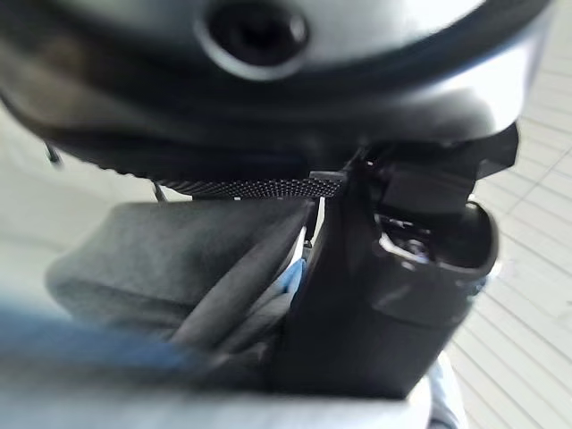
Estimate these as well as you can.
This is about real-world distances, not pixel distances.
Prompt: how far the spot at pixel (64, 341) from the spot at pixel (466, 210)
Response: about 12 centimetres

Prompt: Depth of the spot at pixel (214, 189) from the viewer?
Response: about 8 centimetres

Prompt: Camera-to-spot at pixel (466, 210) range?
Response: about 7 centimetres

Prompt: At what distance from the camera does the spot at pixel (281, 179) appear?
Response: about 8 centimetres

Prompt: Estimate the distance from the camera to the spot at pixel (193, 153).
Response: about 6 centimetres

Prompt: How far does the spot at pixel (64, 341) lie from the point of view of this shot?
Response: about 7 centimetres

